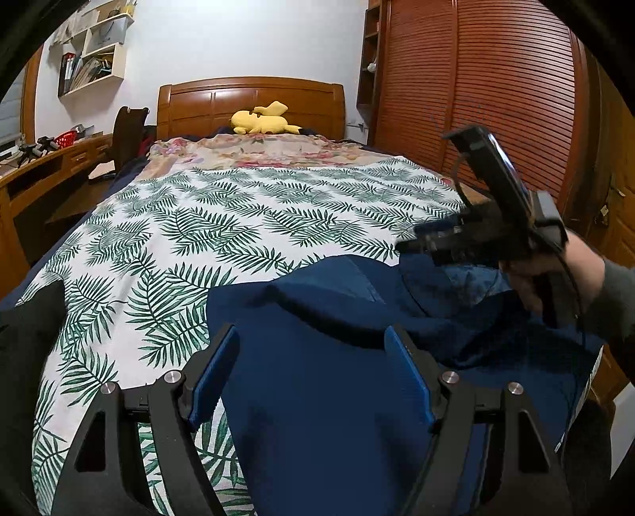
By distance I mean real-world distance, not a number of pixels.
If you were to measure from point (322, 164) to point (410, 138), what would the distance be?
2.055ft

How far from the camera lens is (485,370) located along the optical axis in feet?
0.58

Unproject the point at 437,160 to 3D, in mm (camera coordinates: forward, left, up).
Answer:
(1013, -614, 522)

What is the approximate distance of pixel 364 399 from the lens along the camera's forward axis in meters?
0.17

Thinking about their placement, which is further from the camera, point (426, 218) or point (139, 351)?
point (426, 218)

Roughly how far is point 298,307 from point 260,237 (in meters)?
0.19

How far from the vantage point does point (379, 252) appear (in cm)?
38.3

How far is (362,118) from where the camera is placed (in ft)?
5.57

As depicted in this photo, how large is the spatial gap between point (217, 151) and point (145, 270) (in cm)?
103.7

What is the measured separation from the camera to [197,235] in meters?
0.37

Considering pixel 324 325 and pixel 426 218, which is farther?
pixel 426 218

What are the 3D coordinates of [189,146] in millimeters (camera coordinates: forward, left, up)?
(1127, 688, 668)

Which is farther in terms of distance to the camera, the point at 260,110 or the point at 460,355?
the point at 260,110

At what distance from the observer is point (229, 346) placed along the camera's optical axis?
9.8 centimetres

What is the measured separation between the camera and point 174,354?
195mm

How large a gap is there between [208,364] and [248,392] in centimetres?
10.5

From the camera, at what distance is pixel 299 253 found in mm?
362
